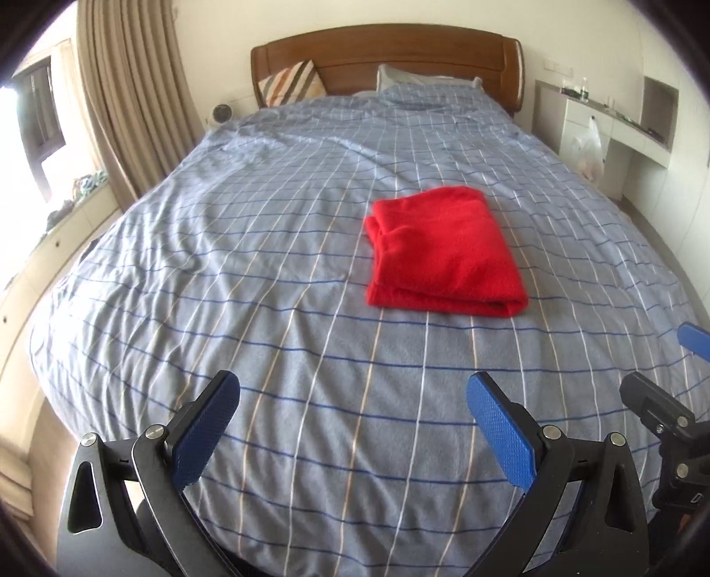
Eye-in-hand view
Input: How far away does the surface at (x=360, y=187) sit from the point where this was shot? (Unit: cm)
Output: 51.4 centimeters
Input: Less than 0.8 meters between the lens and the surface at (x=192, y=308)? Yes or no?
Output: yes
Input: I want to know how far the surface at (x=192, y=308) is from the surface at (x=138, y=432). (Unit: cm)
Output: 18.6 centimeters
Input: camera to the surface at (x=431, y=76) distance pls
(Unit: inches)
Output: 47.2 inches
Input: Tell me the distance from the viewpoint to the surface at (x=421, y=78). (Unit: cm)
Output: 119.0 centimeters
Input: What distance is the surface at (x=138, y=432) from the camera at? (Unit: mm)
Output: 213 millimeters
